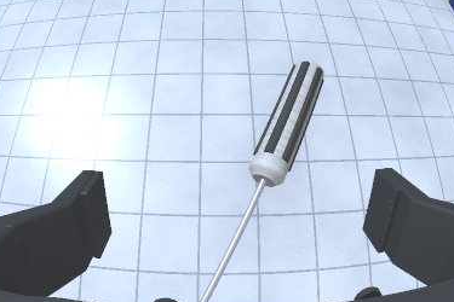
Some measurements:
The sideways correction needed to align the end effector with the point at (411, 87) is 0.117 m to the right.
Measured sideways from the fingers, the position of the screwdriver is 0.019 m to the right.
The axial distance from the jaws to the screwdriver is 0.044 m.
